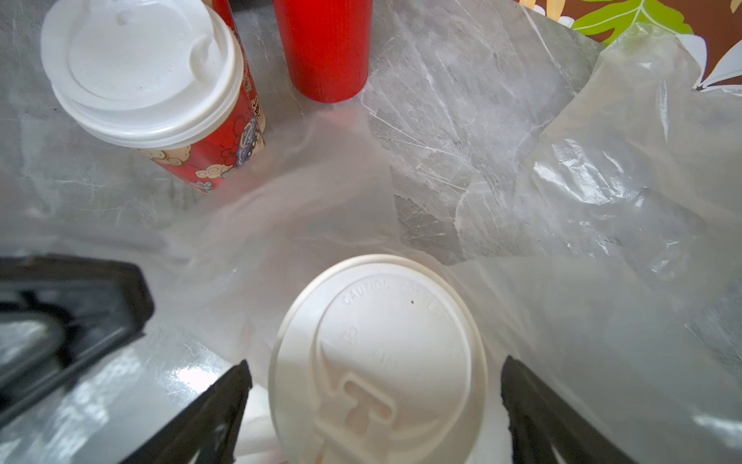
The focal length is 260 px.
(1) From the wrist camera view, how far is the white dome lid near [143, 62] from the fingertips? Roughly is fine. Write numbers in words.
Solution: Seventeen centimetres
